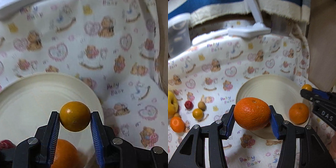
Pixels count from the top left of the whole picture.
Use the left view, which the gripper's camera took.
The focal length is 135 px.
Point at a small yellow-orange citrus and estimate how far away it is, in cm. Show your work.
Position in the image: (75, 116)
Opposite edges: (59, 116), (90, 116)
Size in pixels = 90 − 59 = 31 px
Actual size ≈ 2.7 cm
Distance from the camera = focal length × actual size ÷ size in pixels = 135 × 2.7 ÷ 31 = 11.8 cm
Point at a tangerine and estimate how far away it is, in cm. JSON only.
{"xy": [60, 161], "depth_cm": 11.4}
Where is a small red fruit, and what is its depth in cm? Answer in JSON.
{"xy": [5, 145], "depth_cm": 15.1}
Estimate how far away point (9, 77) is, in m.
0.258
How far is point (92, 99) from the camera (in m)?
0.193
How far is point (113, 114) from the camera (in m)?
0.214
